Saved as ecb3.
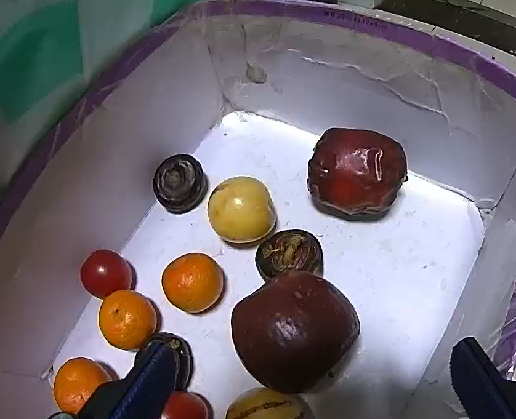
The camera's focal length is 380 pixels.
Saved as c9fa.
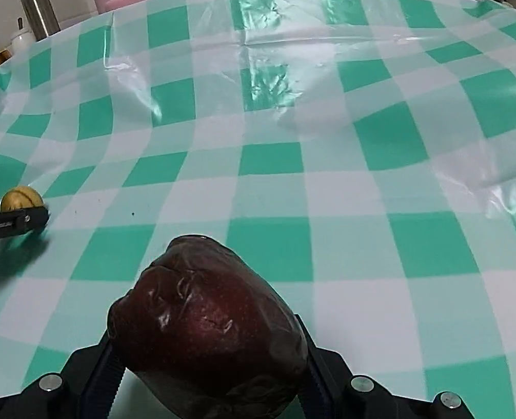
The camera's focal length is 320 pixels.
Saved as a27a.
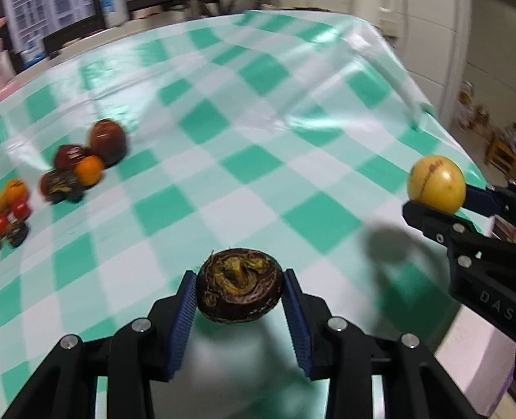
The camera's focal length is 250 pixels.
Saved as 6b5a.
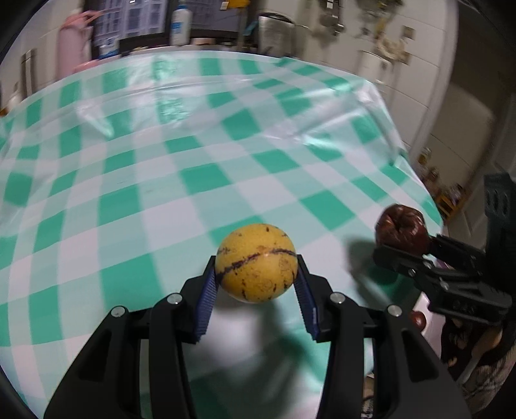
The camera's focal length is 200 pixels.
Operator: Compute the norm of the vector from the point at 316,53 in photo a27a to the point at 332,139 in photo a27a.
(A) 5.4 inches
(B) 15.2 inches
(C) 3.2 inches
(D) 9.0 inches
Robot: (A) 5.4 inches
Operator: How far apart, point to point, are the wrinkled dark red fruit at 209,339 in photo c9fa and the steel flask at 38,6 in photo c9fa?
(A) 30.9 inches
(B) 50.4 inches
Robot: (A) 30.9 inches
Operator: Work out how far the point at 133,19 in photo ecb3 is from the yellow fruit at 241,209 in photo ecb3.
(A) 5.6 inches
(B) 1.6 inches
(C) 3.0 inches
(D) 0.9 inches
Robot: (A) 5.6 inches
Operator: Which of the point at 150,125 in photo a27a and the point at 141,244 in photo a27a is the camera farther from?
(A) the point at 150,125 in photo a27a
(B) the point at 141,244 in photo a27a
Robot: (A) the point at 150,125 in photo a27a
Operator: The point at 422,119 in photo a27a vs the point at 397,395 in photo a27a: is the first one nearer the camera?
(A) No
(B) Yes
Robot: (A) No
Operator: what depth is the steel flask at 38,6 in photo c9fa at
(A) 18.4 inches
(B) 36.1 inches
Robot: (A) 18.4 inches
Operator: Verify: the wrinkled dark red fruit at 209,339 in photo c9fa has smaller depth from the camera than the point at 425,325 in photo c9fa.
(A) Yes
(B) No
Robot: (A) Yes
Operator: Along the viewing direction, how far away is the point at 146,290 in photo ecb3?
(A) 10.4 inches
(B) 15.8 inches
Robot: (A) 10.4 inches
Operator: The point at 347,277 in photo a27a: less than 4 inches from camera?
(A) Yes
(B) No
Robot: (B) No
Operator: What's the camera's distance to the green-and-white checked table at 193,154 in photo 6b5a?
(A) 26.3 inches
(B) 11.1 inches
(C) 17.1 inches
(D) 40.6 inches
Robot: (B) 11.1 inches
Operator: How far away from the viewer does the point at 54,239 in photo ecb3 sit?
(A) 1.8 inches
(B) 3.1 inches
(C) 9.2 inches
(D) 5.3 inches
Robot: (C) 9.2 inches
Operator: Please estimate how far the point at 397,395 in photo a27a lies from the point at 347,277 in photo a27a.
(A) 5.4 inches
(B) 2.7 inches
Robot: (A) 5.4 inches
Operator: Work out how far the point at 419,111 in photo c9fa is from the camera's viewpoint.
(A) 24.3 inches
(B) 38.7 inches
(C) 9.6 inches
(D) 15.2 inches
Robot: (C) 9.6 inches
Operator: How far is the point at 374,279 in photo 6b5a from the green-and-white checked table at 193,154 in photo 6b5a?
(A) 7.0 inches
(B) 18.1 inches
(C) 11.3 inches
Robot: (C) 11.3 inches
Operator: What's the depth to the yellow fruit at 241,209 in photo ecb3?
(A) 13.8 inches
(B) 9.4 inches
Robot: (B) 9.4 inches
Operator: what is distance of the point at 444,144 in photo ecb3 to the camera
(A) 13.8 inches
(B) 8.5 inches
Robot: (B) 8.5 inches
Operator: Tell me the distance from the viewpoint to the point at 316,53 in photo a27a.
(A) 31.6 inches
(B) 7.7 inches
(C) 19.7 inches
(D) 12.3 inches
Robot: (D) 12.3 inches
